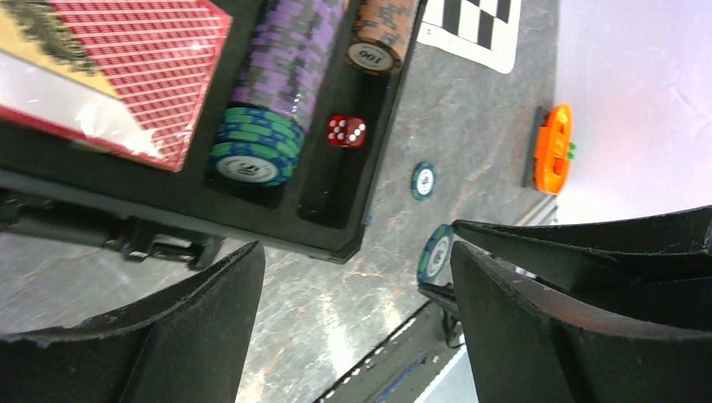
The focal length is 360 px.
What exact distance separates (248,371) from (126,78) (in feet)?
0.71

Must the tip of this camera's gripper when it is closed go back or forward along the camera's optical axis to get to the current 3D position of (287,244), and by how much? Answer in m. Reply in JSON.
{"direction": "forward", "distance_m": 0.037}

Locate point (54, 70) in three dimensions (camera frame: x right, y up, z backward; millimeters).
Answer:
(-90, 39, -106)

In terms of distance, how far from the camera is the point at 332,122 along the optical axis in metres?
0.22

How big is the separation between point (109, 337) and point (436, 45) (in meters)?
0.35

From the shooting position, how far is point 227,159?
15.7 centimetres

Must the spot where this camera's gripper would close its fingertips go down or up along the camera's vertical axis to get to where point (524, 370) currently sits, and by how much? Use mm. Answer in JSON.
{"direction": "down", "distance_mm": 19}

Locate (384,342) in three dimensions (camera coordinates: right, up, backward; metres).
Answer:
(0.024, -0.145, -0.377)

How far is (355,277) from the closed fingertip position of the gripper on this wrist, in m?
0.18

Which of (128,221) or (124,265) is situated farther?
(124,265)

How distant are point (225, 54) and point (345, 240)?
11.8 centimetres

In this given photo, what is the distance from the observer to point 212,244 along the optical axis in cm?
15.9

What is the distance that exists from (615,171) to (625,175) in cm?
1.6

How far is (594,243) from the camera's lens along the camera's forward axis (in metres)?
0.17

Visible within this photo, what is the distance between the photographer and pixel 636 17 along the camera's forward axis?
516 mm

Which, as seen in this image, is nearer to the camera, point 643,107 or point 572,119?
point 643,107

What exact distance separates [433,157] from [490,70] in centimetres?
14.7

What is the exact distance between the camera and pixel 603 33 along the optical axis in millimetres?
548

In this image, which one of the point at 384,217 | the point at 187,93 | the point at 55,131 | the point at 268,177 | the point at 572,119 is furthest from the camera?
the point at 572,119

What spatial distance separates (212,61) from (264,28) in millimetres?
32

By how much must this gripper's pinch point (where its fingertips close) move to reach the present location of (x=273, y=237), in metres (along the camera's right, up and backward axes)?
(-0.042, 0.002, -0.030)

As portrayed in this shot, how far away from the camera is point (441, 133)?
1.251ft

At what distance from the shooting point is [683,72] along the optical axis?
0.50 m

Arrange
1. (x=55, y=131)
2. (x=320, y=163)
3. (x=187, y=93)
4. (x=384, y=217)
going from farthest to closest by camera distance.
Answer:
(x=384, y=217), (x=320, y=163), (x=187, y=93), (x=55, y=131)

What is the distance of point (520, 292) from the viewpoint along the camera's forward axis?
0.293 ft

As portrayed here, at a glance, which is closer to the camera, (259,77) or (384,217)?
(259,77)

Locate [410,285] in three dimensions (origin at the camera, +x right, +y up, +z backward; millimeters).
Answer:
(52, -89, -391)
